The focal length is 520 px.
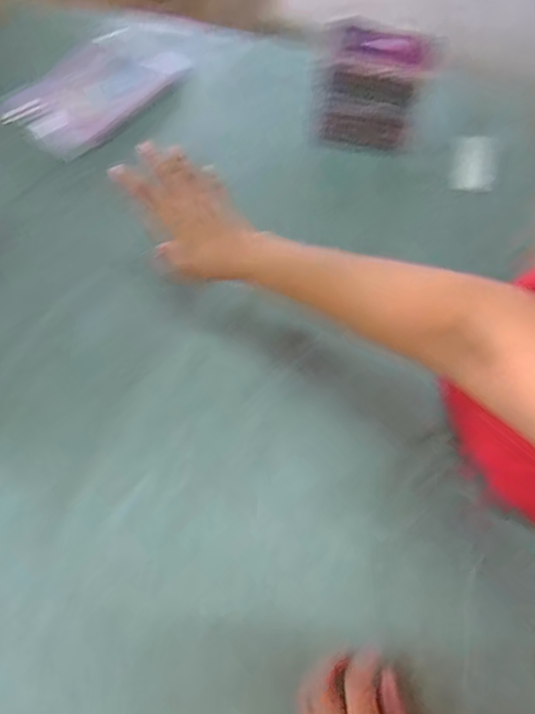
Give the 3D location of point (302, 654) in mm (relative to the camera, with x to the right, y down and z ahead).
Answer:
(28, 245, 432)

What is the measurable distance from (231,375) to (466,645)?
0.310 m

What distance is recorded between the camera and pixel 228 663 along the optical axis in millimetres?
425

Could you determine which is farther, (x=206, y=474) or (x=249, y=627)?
(x=206, y=474)

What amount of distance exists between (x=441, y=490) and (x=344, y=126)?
19.16 inches

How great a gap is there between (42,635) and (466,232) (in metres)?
0.667

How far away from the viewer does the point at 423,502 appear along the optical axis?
478 mm

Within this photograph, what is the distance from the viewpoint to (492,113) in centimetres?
70.7

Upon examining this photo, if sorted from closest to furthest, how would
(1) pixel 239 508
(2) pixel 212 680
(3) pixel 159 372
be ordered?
(2) pixel 212 680 → (1) pixel 239 508 → (3) pixel 159 372

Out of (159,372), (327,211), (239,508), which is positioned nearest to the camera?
(239,508)

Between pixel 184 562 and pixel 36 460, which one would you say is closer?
pixel 184 562

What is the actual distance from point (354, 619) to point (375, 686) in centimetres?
6.1

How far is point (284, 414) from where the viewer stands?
492 mm

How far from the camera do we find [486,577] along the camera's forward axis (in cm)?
45.5

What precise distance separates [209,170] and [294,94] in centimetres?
28.9

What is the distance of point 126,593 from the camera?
444mm

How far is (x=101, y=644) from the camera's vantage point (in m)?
0.424

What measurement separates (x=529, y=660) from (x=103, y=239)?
0.587 metres

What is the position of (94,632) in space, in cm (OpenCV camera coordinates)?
(-14.1, 22.5, 42.8)

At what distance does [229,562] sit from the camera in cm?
45.8

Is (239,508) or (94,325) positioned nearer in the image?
(239,508)

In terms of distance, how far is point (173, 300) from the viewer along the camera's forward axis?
572 millimetres

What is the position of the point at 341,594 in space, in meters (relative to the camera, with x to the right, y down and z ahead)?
(0.064, 0.205, 0.453)
